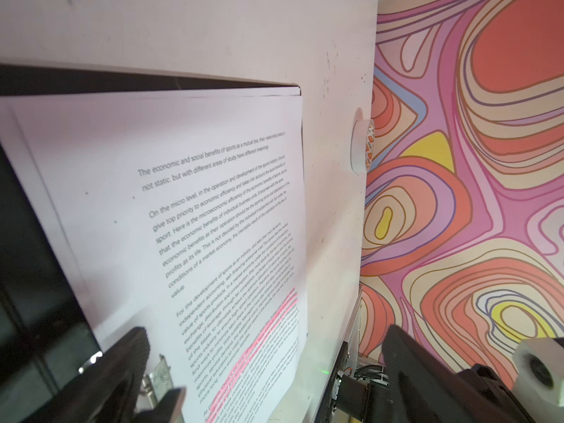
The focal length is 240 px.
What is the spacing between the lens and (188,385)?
147 millimetres

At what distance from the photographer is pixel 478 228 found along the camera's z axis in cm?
59.4

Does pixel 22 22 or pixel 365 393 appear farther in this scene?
pixel 365 393

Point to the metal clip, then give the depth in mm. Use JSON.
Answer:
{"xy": [161, 374], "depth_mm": 127}

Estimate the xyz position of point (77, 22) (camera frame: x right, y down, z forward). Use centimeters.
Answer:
(-7.3, -6.3, 7.7)

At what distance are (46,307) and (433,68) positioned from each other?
70.0 centimetres

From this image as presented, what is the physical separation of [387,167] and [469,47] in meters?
0.26

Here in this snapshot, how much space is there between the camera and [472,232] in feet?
1.98

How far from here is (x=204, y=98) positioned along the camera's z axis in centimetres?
13.1

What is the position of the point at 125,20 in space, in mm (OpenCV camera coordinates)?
(-65, -74, 91)

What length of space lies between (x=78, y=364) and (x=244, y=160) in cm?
13.5

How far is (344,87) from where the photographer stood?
0.37 m

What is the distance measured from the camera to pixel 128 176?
0.324 feet

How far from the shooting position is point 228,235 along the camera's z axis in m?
0.16

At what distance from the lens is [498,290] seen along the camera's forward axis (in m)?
0.62

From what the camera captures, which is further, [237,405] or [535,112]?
[535,112]

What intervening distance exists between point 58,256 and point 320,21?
0.30 meters

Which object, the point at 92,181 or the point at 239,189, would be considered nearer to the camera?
the point at 92,181

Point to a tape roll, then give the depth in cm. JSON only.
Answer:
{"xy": [362, 143], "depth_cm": 43.4}
